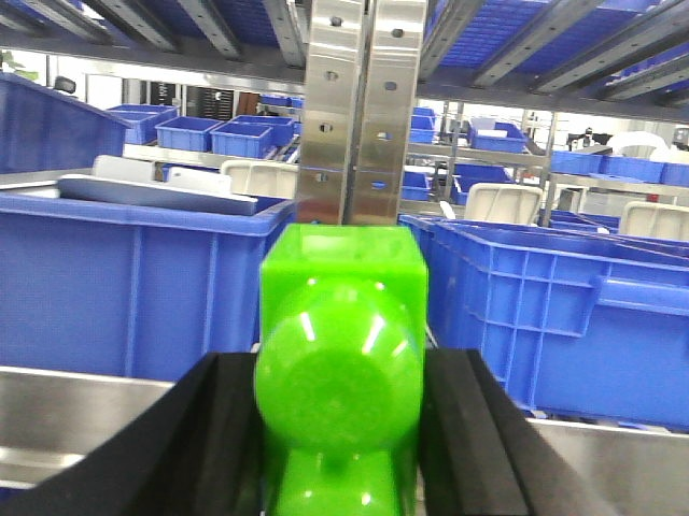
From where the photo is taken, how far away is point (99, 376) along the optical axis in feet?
1.423

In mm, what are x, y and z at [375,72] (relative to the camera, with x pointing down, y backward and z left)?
(-150, -494, -40)

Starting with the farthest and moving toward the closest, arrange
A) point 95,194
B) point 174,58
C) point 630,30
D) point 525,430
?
point 174,58, point 630,30, point 95,194, point 525,430

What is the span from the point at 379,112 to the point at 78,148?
2.466ft

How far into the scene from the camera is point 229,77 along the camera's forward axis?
48.46 inches

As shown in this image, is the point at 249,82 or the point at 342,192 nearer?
the point at 342,192

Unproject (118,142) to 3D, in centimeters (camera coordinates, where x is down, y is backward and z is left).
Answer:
(-20.5, -120.4, 48.4)

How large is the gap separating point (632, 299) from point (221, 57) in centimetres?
99.4

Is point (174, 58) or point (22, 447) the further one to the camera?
point (174, 58)

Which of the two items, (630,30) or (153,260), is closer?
(153,260)

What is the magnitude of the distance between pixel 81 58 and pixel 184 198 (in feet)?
3.076

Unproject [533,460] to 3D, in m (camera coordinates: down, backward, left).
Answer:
(0.030, -0.069, -0.026)

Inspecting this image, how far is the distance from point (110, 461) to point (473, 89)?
4.128 ft

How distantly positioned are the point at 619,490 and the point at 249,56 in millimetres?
1043

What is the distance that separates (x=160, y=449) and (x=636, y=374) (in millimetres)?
529

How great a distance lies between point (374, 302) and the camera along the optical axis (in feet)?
0.292

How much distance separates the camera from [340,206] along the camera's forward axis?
1.707ft

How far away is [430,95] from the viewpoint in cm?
122.2

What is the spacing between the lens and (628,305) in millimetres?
469

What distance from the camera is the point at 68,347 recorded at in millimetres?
446

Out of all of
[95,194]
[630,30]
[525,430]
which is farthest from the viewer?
[630,30]

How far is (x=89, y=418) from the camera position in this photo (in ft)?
1.519

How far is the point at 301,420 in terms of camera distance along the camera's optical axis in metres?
0.081
